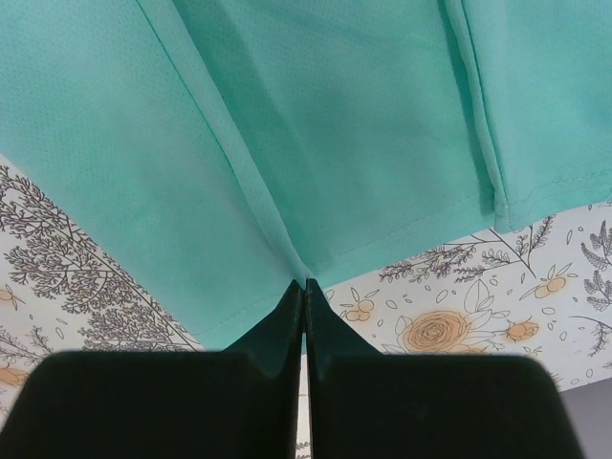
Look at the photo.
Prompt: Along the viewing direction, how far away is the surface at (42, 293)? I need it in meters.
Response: 0.183

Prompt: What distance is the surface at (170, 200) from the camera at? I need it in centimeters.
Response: 14.7

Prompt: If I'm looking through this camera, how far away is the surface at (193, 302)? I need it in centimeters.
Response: 17.7

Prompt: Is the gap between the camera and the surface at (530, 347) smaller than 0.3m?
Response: Yep.

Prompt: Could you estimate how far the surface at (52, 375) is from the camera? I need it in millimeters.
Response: 32

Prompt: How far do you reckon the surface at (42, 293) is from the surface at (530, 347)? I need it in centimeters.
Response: 28.3

